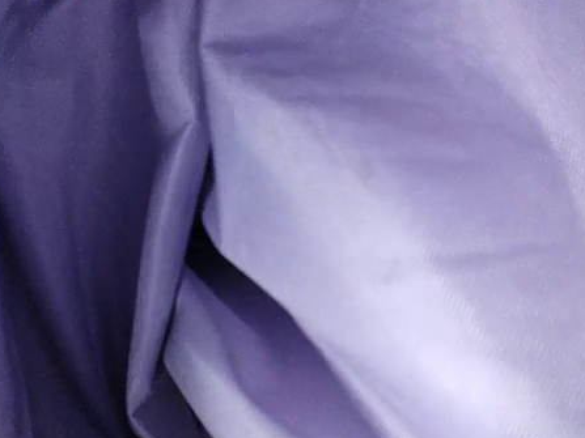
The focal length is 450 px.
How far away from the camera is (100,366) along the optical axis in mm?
85

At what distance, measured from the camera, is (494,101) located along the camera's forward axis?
7.9cm

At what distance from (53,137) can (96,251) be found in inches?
1.02

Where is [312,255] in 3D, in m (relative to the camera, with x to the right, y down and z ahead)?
(0.004, 0.007, 0.084)

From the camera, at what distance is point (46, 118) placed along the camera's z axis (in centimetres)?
8.3

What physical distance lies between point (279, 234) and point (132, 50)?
0.053m

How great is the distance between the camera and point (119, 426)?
0.087 meters

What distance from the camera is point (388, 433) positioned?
0.256 ft

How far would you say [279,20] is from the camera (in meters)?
0.090

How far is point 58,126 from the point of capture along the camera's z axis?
0.276 feet

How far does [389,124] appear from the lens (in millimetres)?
82

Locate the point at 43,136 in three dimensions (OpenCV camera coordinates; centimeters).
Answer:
(-5.1, -1.8, 8.2)

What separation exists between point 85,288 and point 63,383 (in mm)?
21

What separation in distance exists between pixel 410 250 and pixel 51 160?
0.073 metres

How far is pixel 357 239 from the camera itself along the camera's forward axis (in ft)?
0.263

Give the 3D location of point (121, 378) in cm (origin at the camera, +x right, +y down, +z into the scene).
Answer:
(-3.7, 3.4, 8.8)

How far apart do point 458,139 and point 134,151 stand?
0.066 metres

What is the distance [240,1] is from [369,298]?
6.8 centimetres
